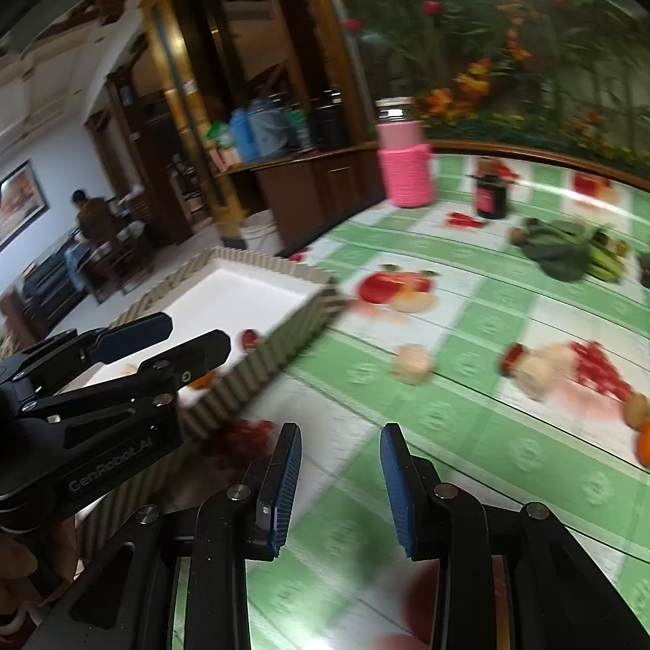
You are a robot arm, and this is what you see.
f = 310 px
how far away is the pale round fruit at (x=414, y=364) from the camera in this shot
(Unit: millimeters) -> 214 millimeters
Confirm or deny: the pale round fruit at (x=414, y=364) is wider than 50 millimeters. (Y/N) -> N
